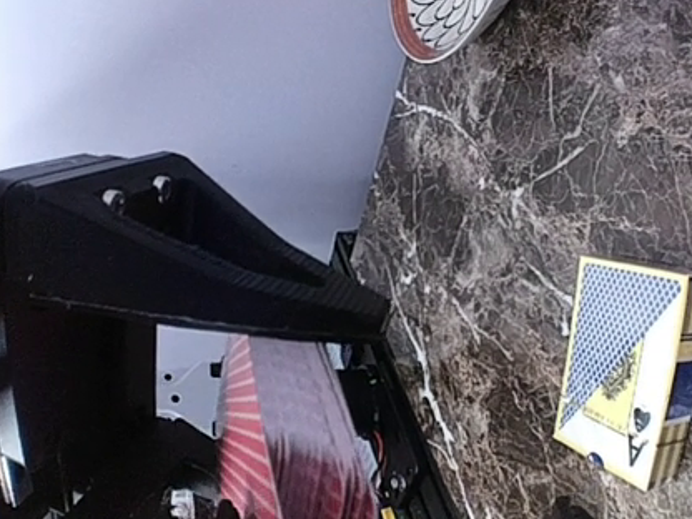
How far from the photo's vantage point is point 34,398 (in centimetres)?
11.8

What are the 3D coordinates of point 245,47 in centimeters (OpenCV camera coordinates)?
(-9.8, -20.0, 51.0)

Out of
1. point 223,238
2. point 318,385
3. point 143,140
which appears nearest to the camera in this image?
point 318,385

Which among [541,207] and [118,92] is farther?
[118,92]

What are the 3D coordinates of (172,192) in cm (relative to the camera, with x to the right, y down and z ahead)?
(-4.4, -1.7, 13.8)

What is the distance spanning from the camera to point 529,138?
0.32 meters

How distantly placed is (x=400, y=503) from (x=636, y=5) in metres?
0.40

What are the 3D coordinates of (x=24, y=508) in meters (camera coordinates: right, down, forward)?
(-0.094, 0.071, 0.136)

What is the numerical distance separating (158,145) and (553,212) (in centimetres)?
40.8

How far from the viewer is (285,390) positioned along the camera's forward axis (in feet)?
0.31

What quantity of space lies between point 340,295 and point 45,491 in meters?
0.11

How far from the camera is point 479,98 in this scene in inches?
14.67

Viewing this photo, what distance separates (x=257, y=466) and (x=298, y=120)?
1.667 ft

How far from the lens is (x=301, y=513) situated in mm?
77

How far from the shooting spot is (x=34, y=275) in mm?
101

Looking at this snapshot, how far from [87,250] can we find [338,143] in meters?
0.50

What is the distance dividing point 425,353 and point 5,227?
37.1 cm

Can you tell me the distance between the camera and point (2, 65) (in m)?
0.46

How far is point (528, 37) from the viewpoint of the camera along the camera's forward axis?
12.51 inches

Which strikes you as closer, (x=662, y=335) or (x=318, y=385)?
(x=318, y=385)

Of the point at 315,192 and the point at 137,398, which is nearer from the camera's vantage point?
the point at 137,398

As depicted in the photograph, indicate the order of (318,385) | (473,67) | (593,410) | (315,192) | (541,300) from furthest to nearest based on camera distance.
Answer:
(315,192) > (473,67) > (541,300) > (593,410) > (318,385)

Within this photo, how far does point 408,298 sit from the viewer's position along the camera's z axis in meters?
0.47
